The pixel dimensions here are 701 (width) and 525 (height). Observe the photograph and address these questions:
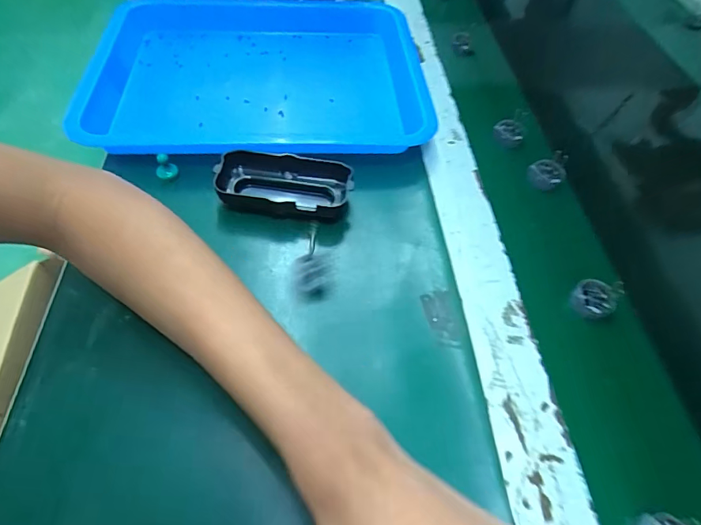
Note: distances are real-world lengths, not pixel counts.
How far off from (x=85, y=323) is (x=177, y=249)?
0.343 ft

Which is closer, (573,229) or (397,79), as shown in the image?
(397,79)

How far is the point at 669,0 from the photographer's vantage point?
2.224ft

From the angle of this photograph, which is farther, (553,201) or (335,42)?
(553,201)

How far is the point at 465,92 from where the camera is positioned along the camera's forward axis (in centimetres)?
53.4

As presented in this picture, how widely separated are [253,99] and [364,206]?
0.18 metres

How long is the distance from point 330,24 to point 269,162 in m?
0.27

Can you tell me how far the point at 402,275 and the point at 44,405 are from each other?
0.25 metres

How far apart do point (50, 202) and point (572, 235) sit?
0.62m

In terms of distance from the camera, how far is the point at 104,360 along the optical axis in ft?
0.90

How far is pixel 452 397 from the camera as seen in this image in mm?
273

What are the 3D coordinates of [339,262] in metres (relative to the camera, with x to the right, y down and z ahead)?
(-0.009, 0.000, 0.328)

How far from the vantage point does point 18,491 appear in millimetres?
225

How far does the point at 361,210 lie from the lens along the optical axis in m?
0.37

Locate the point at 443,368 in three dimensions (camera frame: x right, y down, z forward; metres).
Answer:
(0.060, 0.069, 0.283)

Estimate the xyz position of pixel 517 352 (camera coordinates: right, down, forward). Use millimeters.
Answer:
(114, 61, 302)

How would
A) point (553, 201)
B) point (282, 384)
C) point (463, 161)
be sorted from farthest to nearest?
point (553, 201) > point (463, 161) > point (282, 384)

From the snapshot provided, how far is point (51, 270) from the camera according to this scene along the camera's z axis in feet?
2.83

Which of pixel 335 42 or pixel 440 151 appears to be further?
pixel 335 42

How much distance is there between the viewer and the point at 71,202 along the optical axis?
0.783ft

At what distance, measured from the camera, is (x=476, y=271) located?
33.7 cm

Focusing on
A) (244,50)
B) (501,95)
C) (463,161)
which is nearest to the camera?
(463,161)
